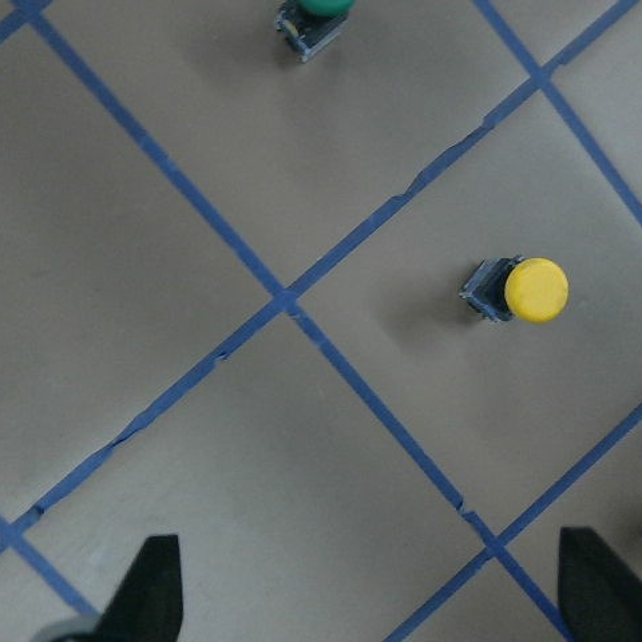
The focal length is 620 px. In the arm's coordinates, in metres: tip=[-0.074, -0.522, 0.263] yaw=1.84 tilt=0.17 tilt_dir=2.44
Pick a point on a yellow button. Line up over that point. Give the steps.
Yellow button: pixel (538, 286)
Going straight down, the gripper lands at: (285, 399)
Offset right in the image ≈ 0.142 m
Offset up in the image ≈ 0.072 m
Image right, in the arm's axes = (cos(yaw), sin(yaw)) = (cos(1.84), sin(1.84)) = (-0.266, 0.964)
Image up, in the arm's axes = (-sin(yaw), cos(yaw)) = (-0.964, -0.266)
Move = offset right × image right + offset up × image up = 0.142 × (-0.266, 0.964) + 0.072 × (-0.964, -0.266) = (-0.107, 0.118) m
Target = tip + move = (-0.074, -0.522) + (-0.107, 0.118) = (-0.181, -0.404) m
Distance to move = √((-0.107)² + 0.118²) = 0.159 m
Lined up before the move (within 0.02 m)? 0.159 ≥ 0.02, so no
